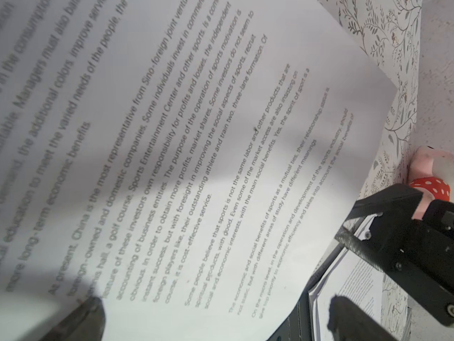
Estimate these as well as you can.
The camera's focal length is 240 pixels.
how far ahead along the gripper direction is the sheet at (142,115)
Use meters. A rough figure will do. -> 0.04
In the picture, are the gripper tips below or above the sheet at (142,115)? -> below
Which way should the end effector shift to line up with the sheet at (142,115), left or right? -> left
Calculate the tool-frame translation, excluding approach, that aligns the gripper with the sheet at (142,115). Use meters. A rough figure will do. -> left 0.03, up 0.06
